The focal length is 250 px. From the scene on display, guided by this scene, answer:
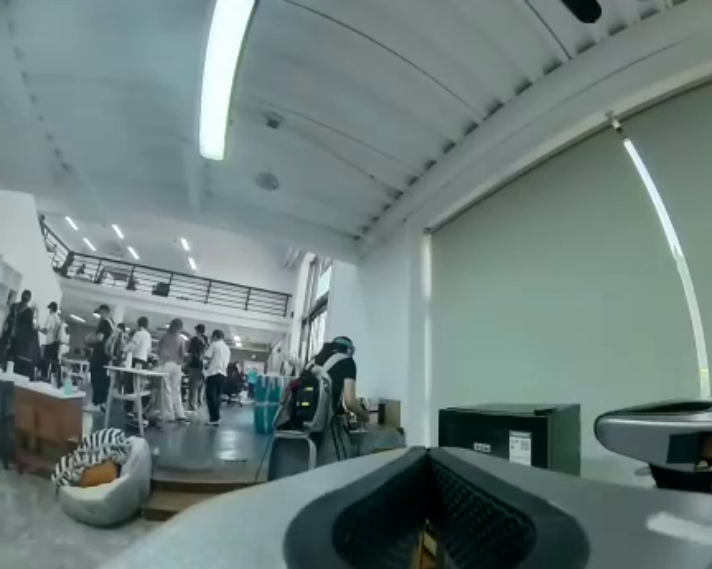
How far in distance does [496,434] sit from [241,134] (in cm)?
254.7

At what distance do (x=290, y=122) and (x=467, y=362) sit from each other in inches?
87.03

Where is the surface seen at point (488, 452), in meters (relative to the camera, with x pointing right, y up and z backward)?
(0.357, -0.475, -0.533)

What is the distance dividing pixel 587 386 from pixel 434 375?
1172 mm

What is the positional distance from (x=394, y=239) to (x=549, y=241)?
1581 mm

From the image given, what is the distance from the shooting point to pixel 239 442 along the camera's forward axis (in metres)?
2.753

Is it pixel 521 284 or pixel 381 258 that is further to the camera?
pixel 381 258

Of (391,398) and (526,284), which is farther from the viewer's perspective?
(391,398)

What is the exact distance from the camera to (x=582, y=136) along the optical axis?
1.065m

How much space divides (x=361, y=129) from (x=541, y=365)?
6.709ft

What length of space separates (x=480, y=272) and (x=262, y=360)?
5.038 meters

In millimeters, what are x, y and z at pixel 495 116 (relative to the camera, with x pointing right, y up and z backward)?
(902, 1251, -1468)

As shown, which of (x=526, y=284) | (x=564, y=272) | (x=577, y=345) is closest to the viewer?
(x=577, y=345)

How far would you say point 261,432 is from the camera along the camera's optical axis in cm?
338.6

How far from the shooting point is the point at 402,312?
6.848ft

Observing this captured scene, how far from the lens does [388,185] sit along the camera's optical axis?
237.0cm

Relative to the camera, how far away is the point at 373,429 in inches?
62.03

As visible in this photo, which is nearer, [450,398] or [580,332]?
[580,332]

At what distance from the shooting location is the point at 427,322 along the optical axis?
6.672 ft

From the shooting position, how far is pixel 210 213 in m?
2.682

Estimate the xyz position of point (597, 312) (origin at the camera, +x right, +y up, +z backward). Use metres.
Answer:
(1.147, -0.093, -0.842)

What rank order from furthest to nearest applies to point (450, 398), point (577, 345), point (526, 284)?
point (450, 398)
point (526, 284)
point (577, 345)

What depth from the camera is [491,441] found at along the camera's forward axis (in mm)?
537
